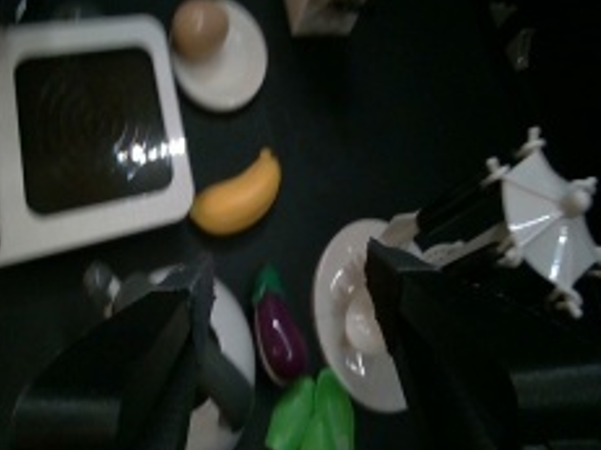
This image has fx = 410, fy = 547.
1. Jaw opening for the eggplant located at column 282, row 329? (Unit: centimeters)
3.3 centimeters.
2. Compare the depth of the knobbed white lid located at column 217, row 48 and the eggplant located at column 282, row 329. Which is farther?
The knobbed white lid.
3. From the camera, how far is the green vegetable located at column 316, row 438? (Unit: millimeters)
365 millimeters.
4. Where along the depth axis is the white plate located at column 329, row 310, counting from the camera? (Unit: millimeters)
405 millimeters.
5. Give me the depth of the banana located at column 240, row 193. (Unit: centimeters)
39.2 centimeters.
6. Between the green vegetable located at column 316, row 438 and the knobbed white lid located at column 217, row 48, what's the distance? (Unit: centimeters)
30.7 centimeters.
